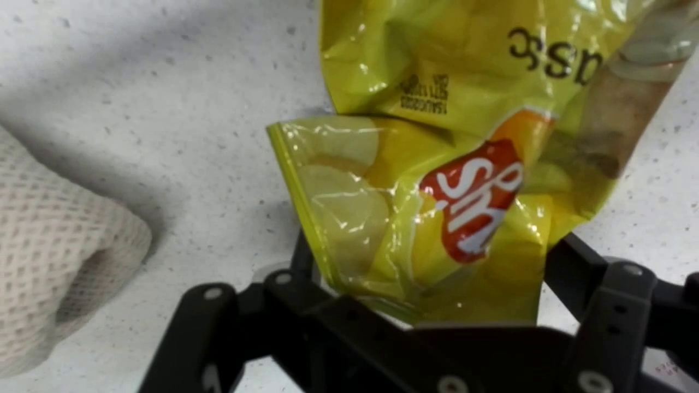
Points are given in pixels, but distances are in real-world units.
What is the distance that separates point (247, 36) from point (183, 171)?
6.3 cm

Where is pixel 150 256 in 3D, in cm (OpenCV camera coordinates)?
(-9.7, 2.9, 19.2)

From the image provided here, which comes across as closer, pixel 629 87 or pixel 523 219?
pixel 629 87

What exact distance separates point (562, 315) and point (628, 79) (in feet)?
0.441

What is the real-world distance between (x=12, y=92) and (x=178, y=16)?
0.244 ft

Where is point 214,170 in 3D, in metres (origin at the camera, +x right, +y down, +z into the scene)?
(-0.056, -0.011, 0.162)

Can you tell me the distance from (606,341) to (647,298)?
1.21 inches

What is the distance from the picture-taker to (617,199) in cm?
15.9

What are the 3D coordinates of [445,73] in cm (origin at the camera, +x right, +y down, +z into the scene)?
(2.5, -3.3, 10.7)

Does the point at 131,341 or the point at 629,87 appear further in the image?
the point at 131,341

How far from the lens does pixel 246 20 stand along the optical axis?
128mm

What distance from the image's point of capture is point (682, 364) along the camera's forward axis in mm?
113

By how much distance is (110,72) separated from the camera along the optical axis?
0.463ft

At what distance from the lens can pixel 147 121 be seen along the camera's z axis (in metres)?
0.151

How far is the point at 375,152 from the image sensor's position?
0.118m

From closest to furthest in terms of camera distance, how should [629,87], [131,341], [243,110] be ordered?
[629,87]
[243,110]
[131,341]

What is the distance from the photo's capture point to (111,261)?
157mm

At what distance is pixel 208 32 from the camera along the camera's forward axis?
0.430 ft

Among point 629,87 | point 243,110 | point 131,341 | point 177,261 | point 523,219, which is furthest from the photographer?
point 131,341

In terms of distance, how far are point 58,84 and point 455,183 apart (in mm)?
144

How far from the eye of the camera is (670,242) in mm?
169

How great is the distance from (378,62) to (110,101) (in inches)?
4.06
